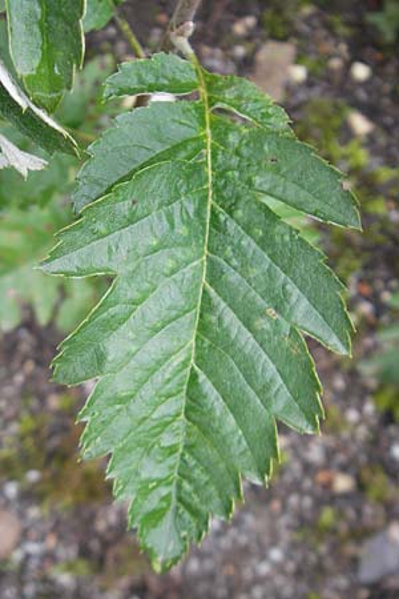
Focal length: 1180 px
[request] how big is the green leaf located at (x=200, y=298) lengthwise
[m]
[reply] Roughly 0.091 meters.
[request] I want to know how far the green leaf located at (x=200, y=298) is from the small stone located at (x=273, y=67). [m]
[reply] Roughly 0.188 meters.
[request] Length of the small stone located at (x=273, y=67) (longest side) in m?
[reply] Roughly 0.017 meters.
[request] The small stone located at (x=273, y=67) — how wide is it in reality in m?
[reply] Roughly 0.011 meters.
